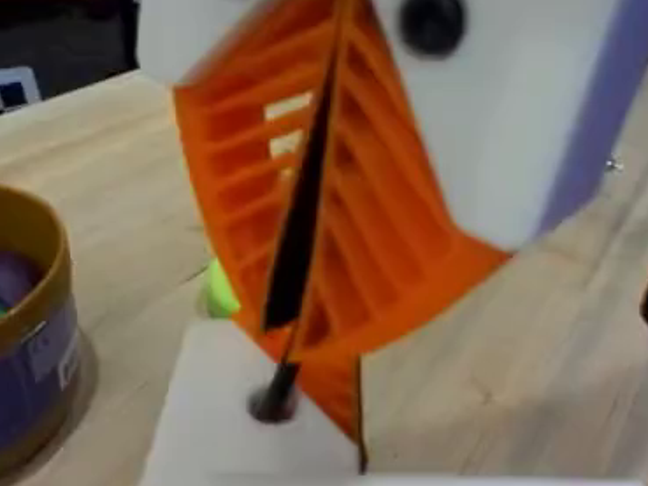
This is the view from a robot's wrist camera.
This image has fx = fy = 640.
### Need to know the nearer one: pixel (86, 209) or pixel (610, 446).
pixel (610, 446)

### How far does the camera sit from pixel (350, 334)?
143 millimeters

### Depth-wise, pixel (83, 67) or pixel (406, 204): which comes first?
pixel (406, 204)

### Is pixel (113, 257) farther from the camera than pixel (411, 325)? (yes/no)
yes

### In three-dimensional space, how far apart are pixel (610, 446) and pixel (113, 257)?
342 millimeters

### If you measured straight from pixel (350, 334) to pixel (83, 67) with a ruler, what would you get?
3276 millimeters

### Find the real distance, not the image one, between pixel (406, 204) and pixel (86, 209).
430 millimeters

